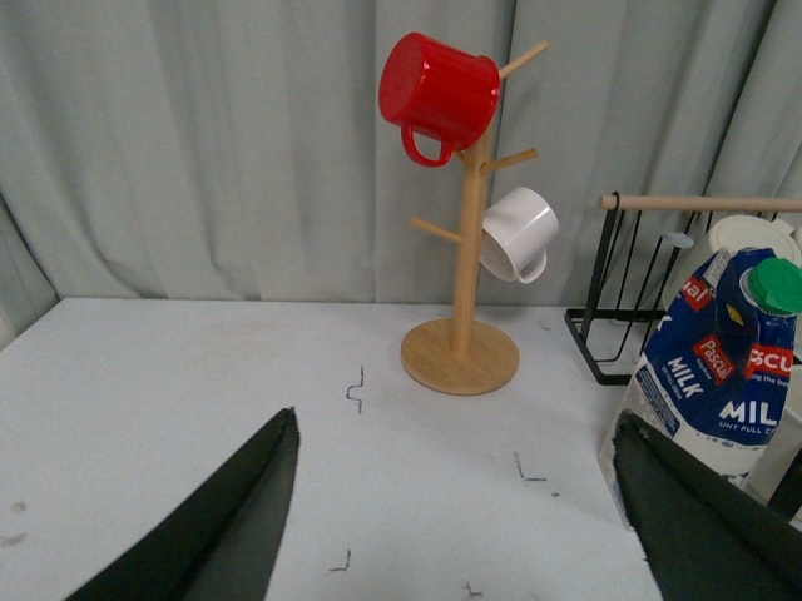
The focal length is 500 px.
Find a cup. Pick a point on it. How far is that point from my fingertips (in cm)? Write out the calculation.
Where the fingertips would meet: at (444, 413), depth ≈ 10.2 cm
Cup: at (519, 224), depth ≈ 46.6 cm
Ahead = object depth - fingertip depth = 46.6 - 10.2 = 36.4 cm
Right of the fingertips ≈ 10.2 cm
Down from the fingertips ≈ -9.9 cm
Straight-line distance = √(ahead² + right² + down²) = √(36.4² + 10.2² + (-9.9)²) = 39.1 cm
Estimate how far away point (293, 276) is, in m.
0.604
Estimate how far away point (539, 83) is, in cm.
46.5
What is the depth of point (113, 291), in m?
0.628
